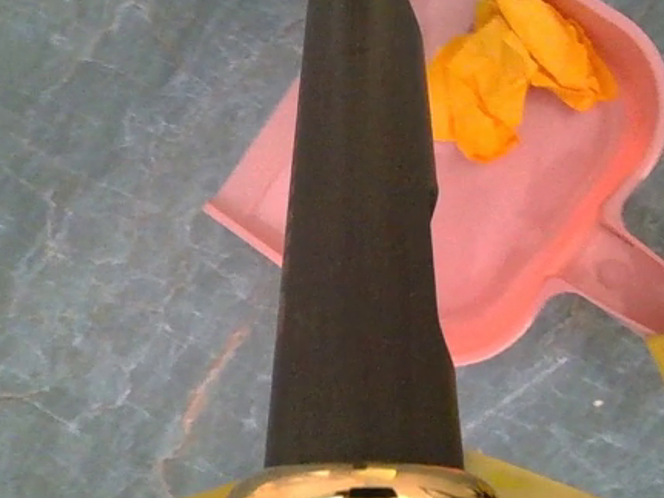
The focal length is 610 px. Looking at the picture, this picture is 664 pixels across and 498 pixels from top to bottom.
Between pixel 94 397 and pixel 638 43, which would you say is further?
pixel 94 397

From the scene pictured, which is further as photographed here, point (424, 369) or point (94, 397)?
point (94, 397)

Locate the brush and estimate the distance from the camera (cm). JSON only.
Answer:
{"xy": [359, 201], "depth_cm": 8.3}

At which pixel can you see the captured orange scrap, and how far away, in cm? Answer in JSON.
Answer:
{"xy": [506, 47], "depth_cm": 20.5}

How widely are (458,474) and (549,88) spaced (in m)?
0.182

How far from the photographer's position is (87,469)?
0.879ft

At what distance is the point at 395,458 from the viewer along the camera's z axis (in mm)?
65

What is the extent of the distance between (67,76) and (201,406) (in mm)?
147

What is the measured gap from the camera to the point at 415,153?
9.1 centimetres

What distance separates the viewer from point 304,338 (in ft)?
0.246

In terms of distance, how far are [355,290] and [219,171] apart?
18.4 centimetres

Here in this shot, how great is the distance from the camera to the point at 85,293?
25.9 centimetres

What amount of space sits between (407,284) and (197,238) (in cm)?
18.7

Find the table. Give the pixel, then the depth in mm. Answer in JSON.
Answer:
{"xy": [51, 201], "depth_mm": 256}

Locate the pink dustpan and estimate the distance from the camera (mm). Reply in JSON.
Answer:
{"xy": [544, 216], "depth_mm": 235}

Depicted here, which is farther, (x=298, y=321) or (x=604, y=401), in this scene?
(x=604, y=401)

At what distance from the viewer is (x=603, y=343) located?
24.4 centimetres

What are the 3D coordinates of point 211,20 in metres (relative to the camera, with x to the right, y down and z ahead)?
(-0.047, -0.090, 0.242)

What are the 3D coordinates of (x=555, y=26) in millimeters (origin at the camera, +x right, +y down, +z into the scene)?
(75, -75, 202)

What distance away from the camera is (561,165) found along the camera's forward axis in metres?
0.232

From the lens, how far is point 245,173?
0.248 metres
